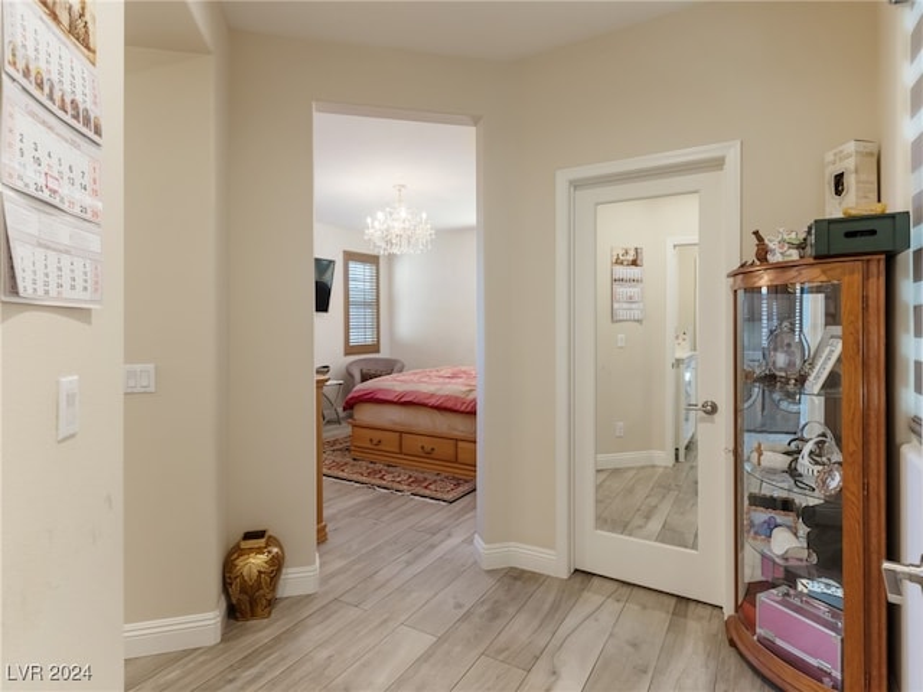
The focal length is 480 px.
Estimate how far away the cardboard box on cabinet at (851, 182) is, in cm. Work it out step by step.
Opposite edges: (852, 140), (852, 209)
Physical size ≈ 25.0 cm
Size in the image = 209 - 140 = 69 px
Depth = focal length * physical size / size in the image = 480 * 25.0 / 69 = 173.9 cm
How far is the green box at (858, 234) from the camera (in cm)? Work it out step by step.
Opposite edges: (808, 238), (910, 231)
Physical size ≈ 32.2 cm
Size in the image = sqrt((910 - 808)^2 + (238 - 231)^2) = 102 px
Depth = focal length * physical size / size in the image = 480 * 32.2 / 102 = 151.5 cm
